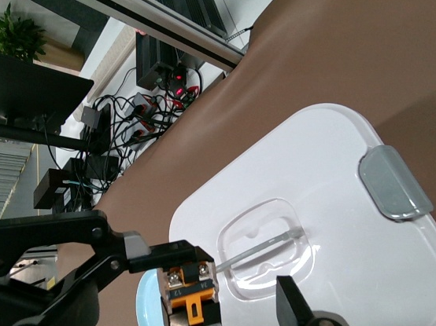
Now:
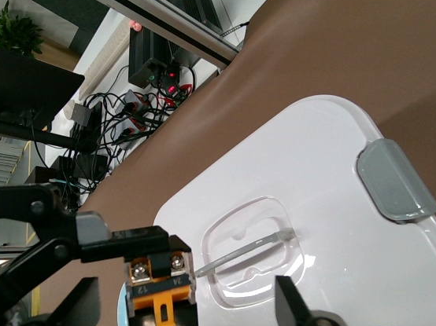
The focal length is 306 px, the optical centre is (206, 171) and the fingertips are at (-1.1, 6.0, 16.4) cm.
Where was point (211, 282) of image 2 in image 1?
[227, 277]
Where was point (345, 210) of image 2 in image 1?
[349, 210]
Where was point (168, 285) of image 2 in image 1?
[196, 288]
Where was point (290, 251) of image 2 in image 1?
[299, 248]
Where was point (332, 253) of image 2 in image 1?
[338, 249]
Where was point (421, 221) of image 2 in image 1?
[417, 219]
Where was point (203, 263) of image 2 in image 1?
[220, 260]
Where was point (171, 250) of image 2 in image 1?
[198, 260]
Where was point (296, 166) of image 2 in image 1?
[303, 170]
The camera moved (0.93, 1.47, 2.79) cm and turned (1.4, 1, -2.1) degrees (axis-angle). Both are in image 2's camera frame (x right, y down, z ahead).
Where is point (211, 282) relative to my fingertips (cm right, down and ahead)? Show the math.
In image 1: (227, 277)
Lens distortion: small
Corrected for the turn = (227, 277) rotated by (-1.4, -1, 2.1) degrees = (218, 286)
Parallax in x = 218 − 211 = 7 px, too small to triangulate
Depth by eye ≈ 34.4 cm
Right of the camera = (x − centre x) × depth ÷ focal length = (211 − 206) × 34.4 ÷ 306 = 0.6 cm
Down from the camera = (y − centre y) × depth ÷ focal length = (282 − 171) × 34.4 ÷ 306 = 12.5 cm
Offset = (right, down, depth) − fingertips = (0.6, 12.5, 34.4) − (-1.1, 6.0, 16.4) = (1.7, 6.5, 18.0) cm
If I closed now, would that point be between the fingertips? no
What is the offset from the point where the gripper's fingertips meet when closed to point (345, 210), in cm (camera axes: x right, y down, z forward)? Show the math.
In image 1: (349, 210)
Lens distortion: small
Corrected for the turn = (349, 210) rotated by (-1.4, -1, 2.1) degrees = (341, 222)
Parallax in y = 222 − 210 = 12 px
Pixels from centre = 222 − 171 = 51 px
Depth = (focal length × move down − pixels from centre × move ahead) ÷ parallax = (306 × 1.47 − 51 × 2.79) ÷ 12 = (449.82 − 142.29) ÷ 12 = 307.53 ÷ 12 = 25.6 cm
Right of the camera = (x − centre x) × depth ÷ focal length = (345 − 206) × 25.6 ÷ 306 = 11.6 cm
Down from the camera = (y − centre y) × depth ÷ focal length = (210 − 171) × 25.6 ÷ 306 = 3.3 cm
Offset = (right, down, depth) − fingertips = (11.6, 3.3, 25.6) − (-1.1, 6.0, 16.4) = (12.7, -2.7, 9.2) cm
If I closed now, would that point be between the fingertips? no
